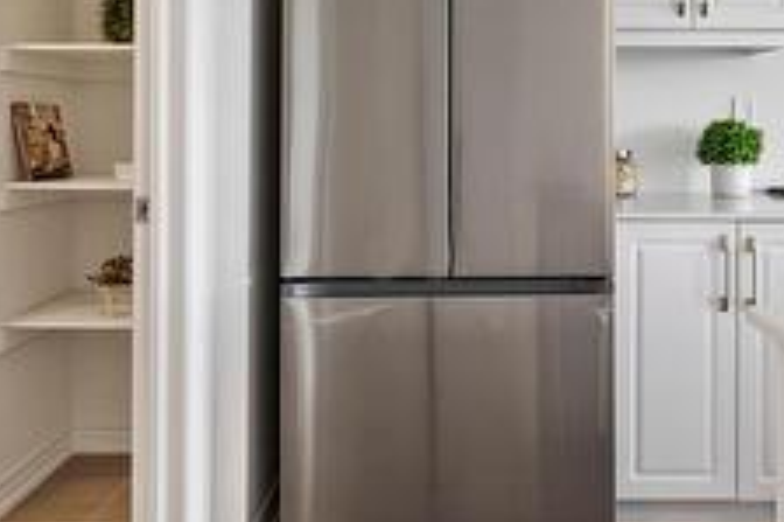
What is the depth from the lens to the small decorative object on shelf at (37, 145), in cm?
312.1
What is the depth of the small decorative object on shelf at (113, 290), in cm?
318.8
